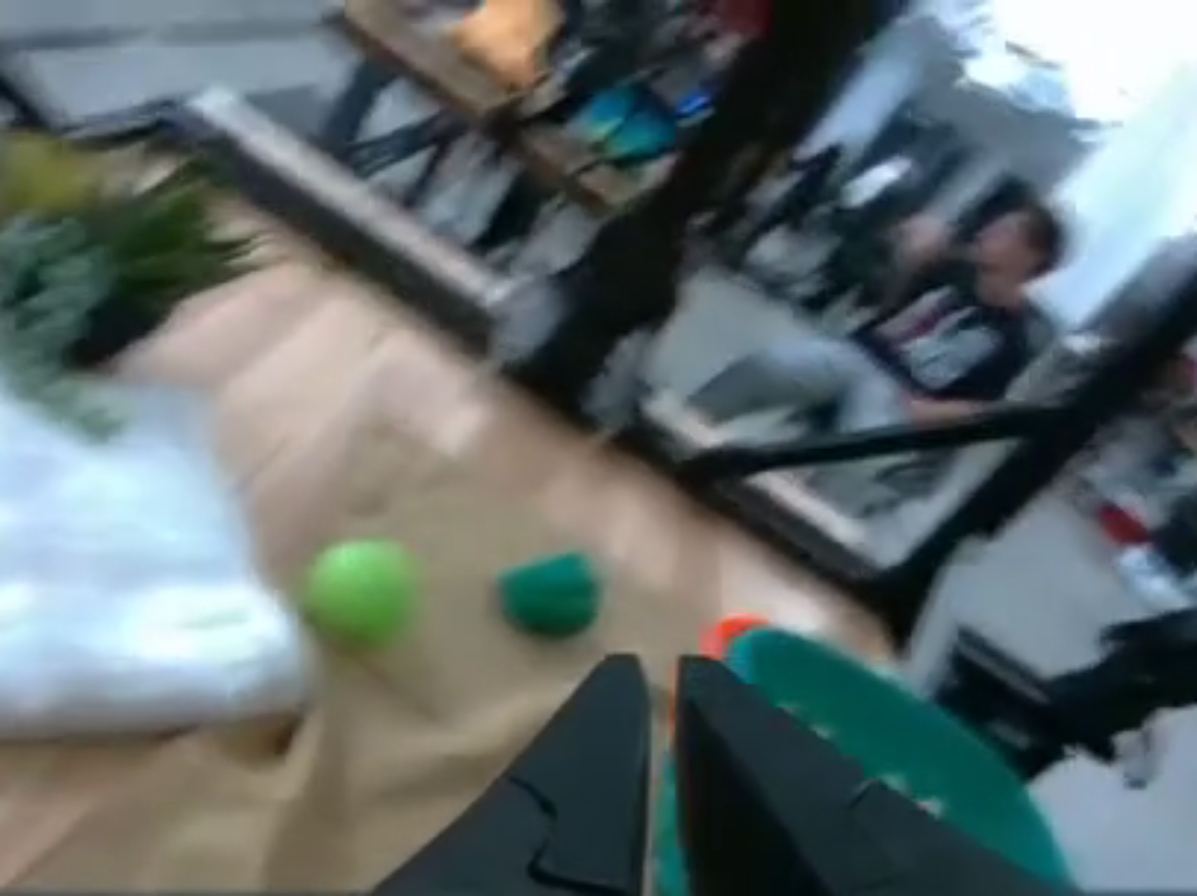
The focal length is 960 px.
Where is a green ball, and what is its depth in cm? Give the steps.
Pixel: (361, 579)
Opposite edges: (305, 593), (417, 593)
Apparent span = 417 − 305 = 112 px
Real span ≈ 5.0 cm
Distance from the camera = focal length × real span ÷ apparent span = 960 × 5.0 ÷ 112 = 42.9 cm
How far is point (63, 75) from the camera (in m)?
2.74
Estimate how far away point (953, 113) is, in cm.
365.9
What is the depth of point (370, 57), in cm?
164.7
